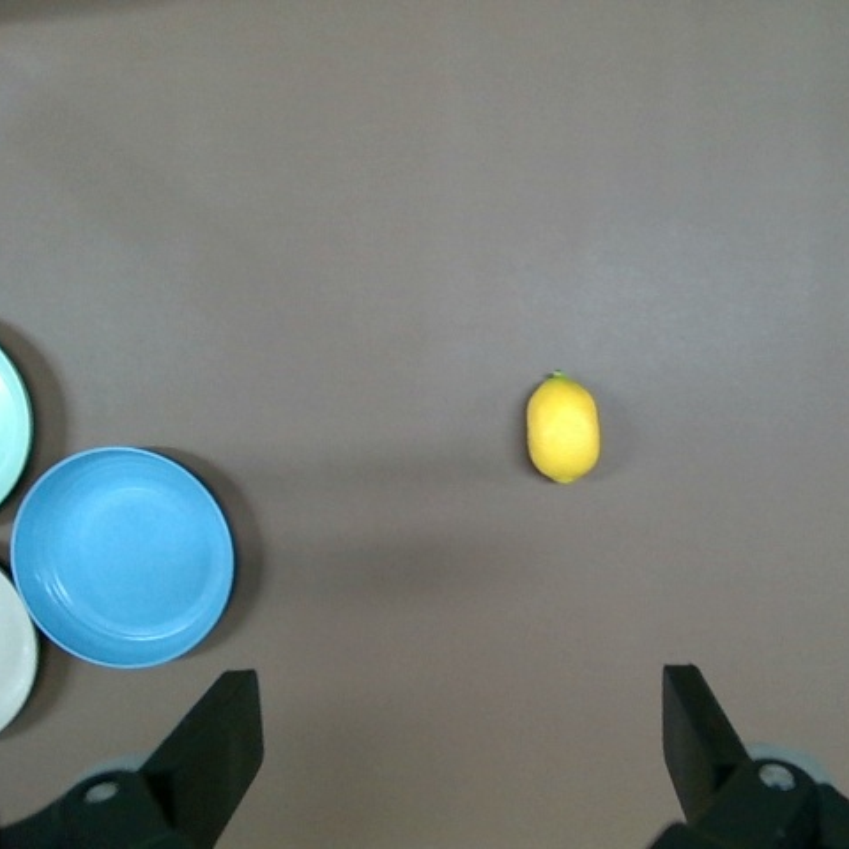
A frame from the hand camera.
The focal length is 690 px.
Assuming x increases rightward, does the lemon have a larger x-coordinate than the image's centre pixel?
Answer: yes
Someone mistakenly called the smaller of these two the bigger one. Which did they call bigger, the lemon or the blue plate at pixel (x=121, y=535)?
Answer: the lemon
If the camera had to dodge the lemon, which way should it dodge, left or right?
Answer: left
